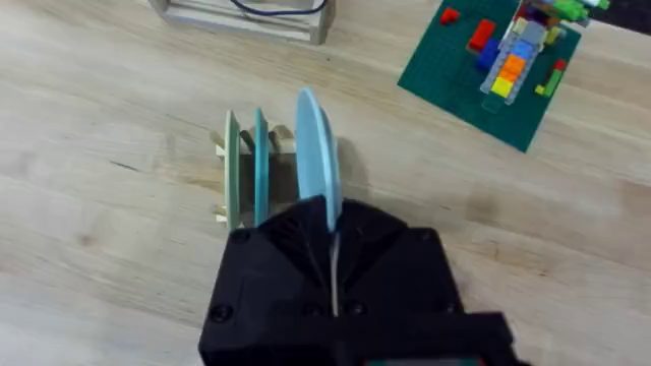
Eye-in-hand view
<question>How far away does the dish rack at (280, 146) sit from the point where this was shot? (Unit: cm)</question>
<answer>38 cm.</answer>
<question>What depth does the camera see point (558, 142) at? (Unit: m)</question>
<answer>0.41 m.</answer>
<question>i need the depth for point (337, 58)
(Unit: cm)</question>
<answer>42 cm.</answer>
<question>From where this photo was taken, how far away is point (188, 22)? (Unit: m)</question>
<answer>0.42 m.</answer>
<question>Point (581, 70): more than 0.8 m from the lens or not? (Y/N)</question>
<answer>N.</answer>
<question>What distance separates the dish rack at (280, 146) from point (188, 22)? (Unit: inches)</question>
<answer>7 in.</answer>
